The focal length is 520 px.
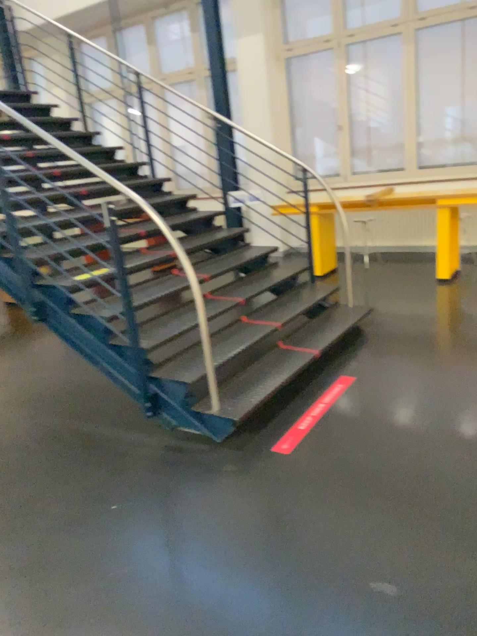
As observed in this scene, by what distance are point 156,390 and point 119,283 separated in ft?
2.17

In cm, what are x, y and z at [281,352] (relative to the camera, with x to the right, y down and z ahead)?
(30, 29, 360)

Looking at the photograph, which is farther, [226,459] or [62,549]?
[226,459]

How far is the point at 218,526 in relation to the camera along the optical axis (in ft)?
7.35

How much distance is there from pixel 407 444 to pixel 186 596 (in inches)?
53.5

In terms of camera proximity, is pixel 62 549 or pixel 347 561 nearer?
pixel 347 561

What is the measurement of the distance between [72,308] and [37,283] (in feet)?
1.19

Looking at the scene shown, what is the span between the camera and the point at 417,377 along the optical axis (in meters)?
3.38

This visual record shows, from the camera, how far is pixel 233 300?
3961 mm

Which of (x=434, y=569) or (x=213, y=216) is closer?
(x=434, y=569)

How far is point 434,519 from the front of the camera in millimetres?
2143

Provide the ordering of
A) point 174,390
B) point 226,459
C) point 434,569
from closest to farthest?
1. point 434,569
2. point 226,459
3. point 174,390

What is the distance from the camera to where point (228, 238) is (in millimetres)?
4672

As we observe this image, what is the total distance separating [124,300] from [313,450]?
1.31m

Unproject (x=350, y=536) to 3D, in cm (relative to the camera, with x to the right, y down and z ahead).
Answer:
(45, 91, 210)

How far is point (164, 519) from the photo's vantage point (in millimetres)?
2328

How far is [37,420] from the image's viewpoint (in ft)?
11.4

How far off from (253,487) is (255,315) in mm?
1687

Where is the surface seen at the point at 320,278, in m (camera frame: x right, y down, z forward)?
(0.77, -0.30, 4.81)

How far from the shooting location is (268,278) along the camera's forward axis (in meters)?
4.49

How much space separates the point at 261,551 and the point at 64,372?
2.70 metres

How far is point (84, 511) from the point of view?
8.03 ft

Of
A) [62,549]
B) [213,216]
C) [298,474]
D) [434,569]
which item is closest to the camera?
[434,569]
